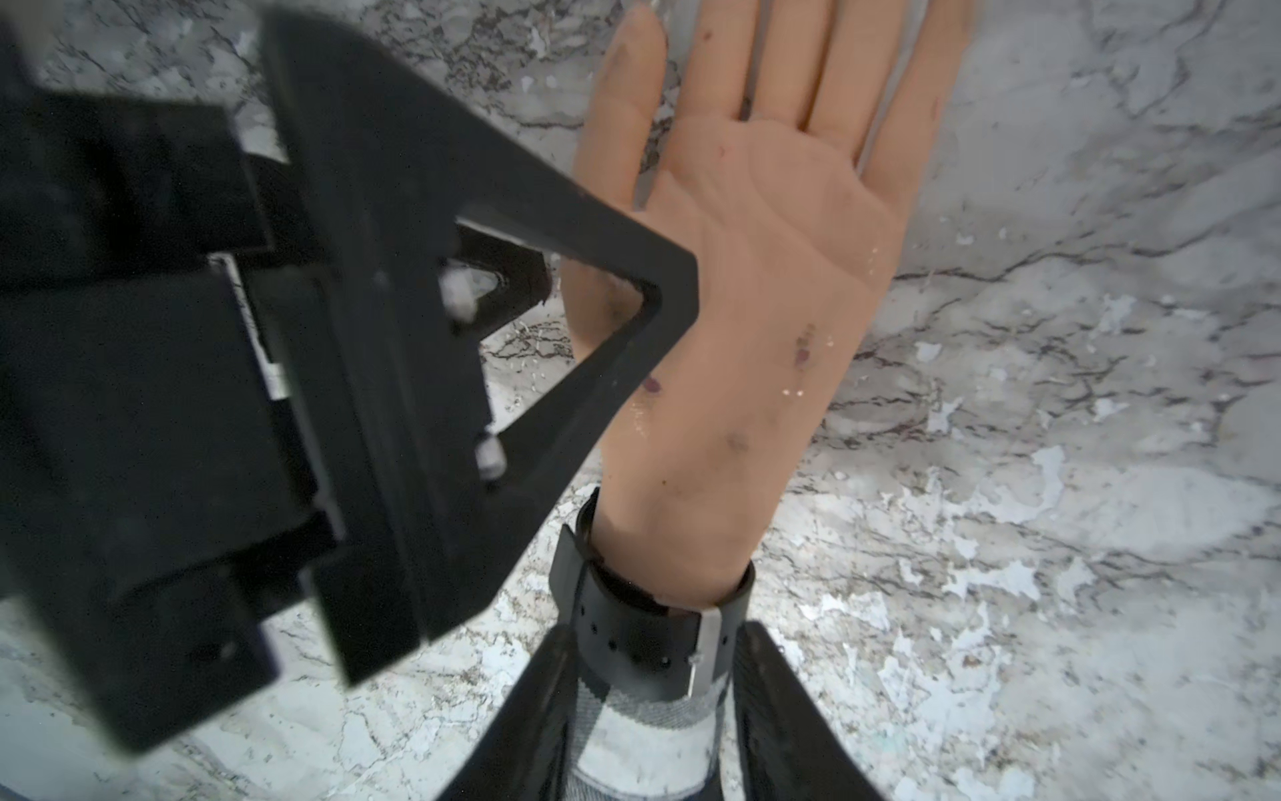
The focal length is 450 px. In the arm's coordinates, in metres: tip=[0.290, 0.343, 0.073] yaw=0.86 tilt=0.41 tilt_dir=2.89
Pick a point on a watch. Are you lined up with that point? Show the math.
Watch: pixel (678, 652)
Spot straight below the gripper: (681, 528)
Offset right in the picture ≈ 0.005 m
Offset up in the picture ≈ -0.015 m
Picture right, in the arm's axes = (cos(yaw), sin(yaw)) = (cos(0.86), sin(0.86)) = (0.652, 0.758)
Picture up, in the arm's axes = (-sin(yaw), cos(yaw)) = (-0.758, 0.652)
Move = offset right · picture right + offset up · picture up = 0.005 · (0.652, 0.758) + (-0.015) · (-0.758, 0.652) = (0.015, -0.006) m
Target = tip + move = (0.290, 0.343) + (0.015, -0.006) = (0.305, 0.337) m
Distance to move = √(0.015² + (-0.006)²) = 0.016 m
Lined up (within 0.02 m)? 0.016 < 0.02, so yes
